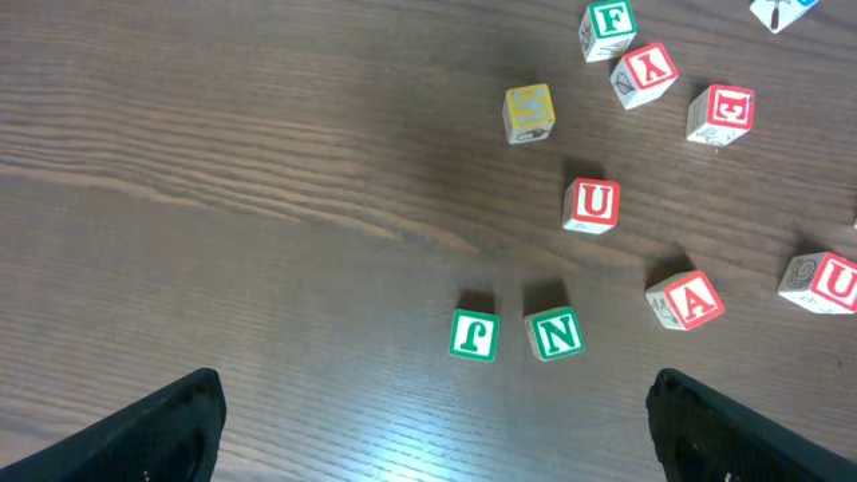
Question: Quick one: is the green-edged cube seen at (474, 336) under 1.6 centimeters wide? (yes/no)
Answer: No.

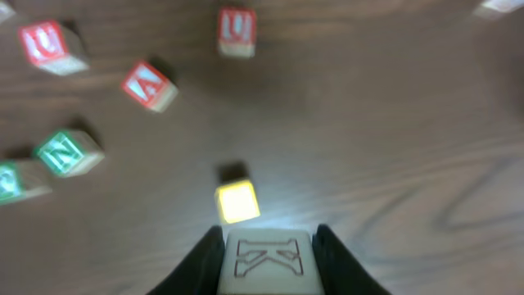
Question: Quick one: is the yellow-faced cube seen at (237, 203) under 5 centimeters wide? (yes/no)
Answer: Yes.

